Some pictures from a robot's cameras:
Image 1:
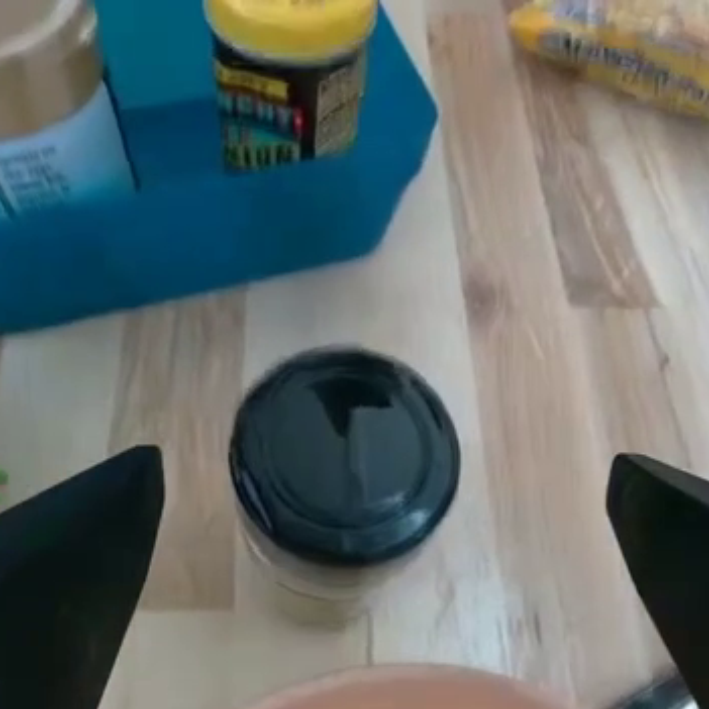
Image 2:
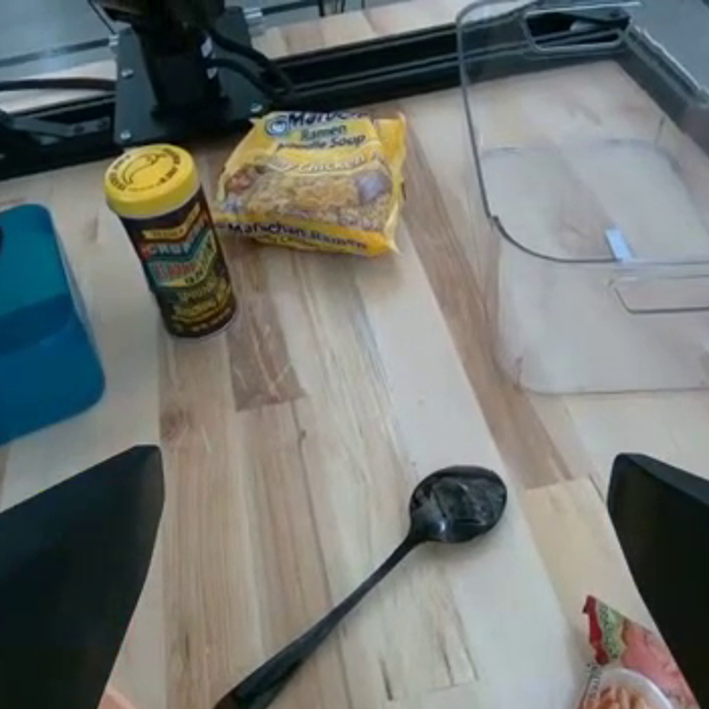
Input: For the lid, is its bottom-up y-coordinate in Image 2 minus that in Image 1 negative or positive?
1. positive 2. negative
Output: 1. positive
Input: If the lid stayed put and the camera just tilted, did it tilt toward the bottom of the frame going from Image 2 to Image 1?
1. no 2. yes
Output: 1. no
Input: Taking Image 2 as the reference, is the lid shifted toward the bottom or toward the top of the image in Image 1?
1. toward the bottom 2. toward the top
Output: 1. toward the bottom
